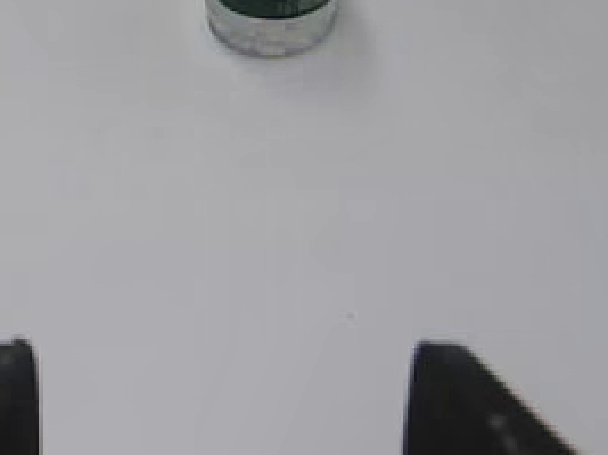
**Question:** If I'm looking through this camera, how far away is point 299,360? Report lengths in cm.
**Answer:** 39.7

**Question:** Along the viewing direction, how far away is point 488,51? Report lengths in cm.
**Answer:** 49.6

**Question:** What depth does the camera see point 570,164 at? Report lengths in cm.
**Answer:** 46.0

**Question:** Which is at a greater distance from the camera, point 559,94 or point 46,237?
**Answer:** point 559,94

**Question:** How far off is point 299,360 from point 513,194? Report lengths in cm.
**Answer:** 11.5

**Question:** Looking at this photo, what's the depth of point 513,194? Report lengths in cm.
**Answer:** 44.9

